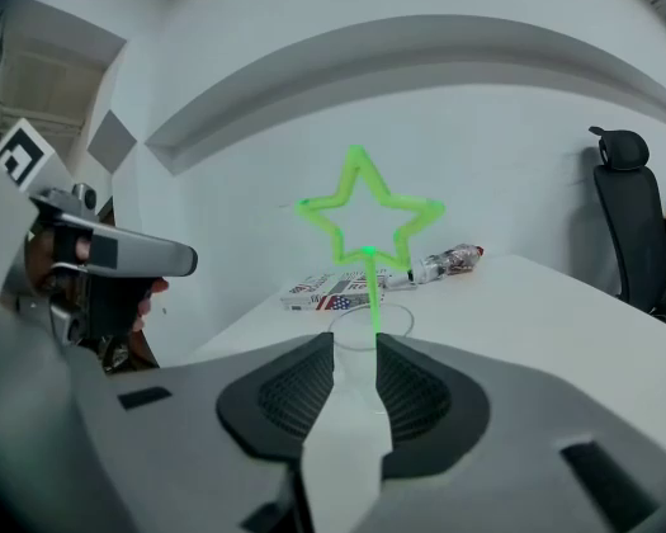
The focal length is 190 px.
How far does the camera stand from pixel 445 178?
0.477 metres

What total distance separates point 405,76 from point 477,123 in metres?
0.285

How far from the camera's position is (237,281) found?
2.545ft

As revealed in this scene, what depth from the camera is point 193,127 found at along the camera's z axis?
626 mm

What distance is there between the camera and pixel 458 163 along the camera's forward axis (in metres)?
0.454

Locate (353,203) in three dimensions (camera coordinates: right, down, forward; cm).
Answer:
(6.2, -19.5, 57.0)

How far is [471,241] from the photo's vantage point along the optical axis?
502 mm

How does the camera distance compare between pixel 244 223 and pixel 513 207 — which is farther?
pixel 244 223

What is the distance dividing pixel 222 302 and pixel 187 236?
0.360 meters

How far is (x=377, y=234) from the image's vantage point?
0.575 meters

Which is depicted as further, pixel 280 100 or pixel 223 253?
pixel 223 253

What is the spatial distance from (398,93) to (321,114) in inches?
10.54

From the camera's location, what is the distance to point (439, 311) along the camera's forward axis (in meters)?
0.334

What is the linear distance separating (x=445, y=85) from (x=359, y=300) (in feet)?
2.354

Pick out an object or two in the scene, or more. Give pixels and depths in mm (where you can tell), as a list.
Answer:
- green star stick [364, 221]: 576 mm
- clear cup [372, 322]

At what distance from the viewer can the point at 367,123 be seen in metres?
0.496

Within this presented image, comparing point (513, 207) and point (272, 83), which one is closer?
point (513, 207)

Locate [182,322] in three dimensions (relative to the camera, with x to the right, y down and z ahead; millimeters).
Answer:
(-870, 343, 962)
